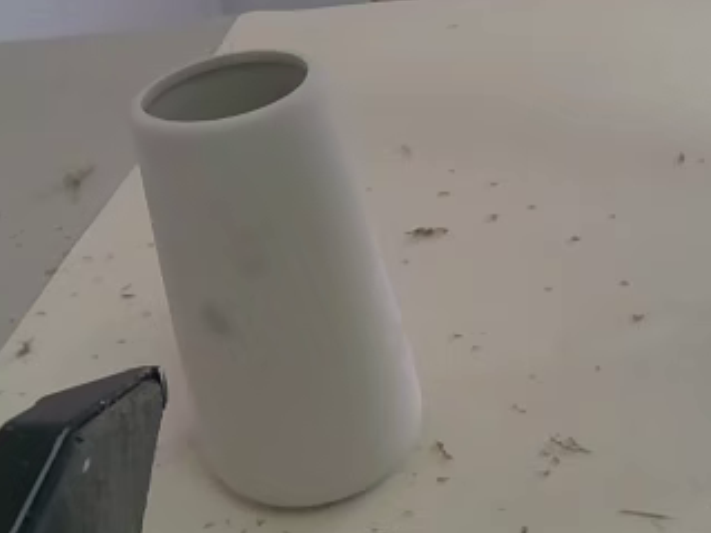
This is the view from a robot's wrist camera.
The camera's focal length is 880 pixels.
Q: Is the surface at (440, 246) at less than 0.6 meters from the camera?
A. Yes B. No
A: A. Yes
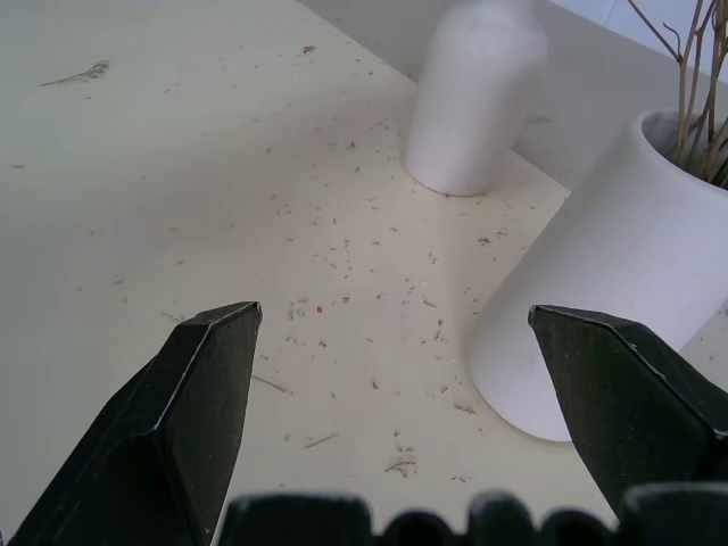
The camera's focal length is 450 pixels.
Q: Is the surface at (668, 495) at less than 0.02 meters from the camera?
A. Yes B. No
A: B. No
